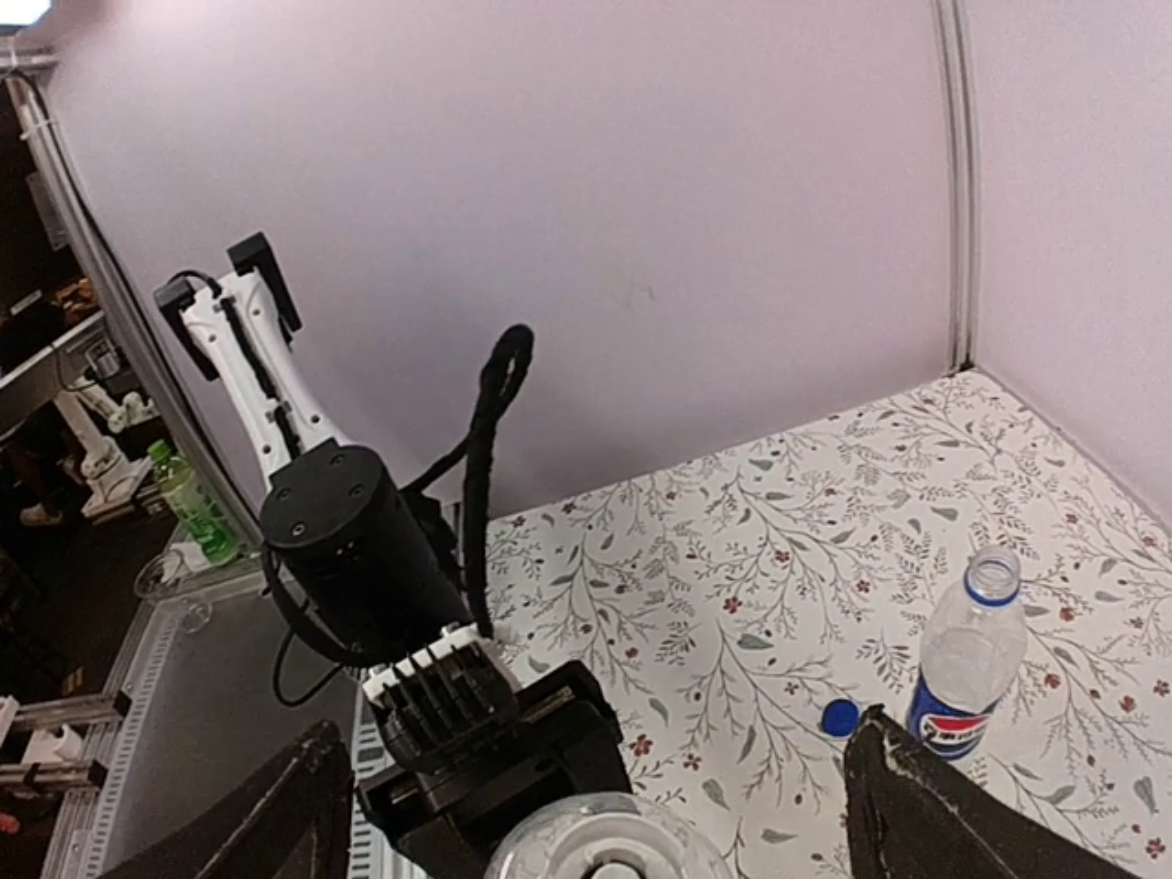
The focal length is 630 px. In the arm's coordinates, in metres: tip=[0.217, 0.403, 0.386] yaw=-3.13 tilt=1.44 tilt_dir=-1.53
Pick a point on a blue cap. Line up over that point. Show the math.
Blue cap: pixel (839, 715)
Going straight down, the gripper lands at: (629, 810)
Error right in the image ≈ 0.107 m
Error up in the image ≈ 0.193 m
Image right, in the arm's axes = (cos(yaw), sin(yaw)) = (cos(-3.13), sin(-3.13)) = (-1.000, -0.012)
Image up, in the arm's axes = (-sin(yaw), cos(yaw)) = (0.012, -1.000)
Move = error right × image right + error up × image up = 0.107 × (-1.000, -0.012) + 0.193 × (0.012, -1.000) = (-0.105, -0.194) m
Target = tip + move = (0.217, 0.403) + (-0.105, -0.194) = (0.112, 0.209) m
Length of the move = √((-0.105)² + (-0.194)²) = 0.221 m
Lined up before moving (within 0.02 m)? 0.221 ≥ 0.02, so no
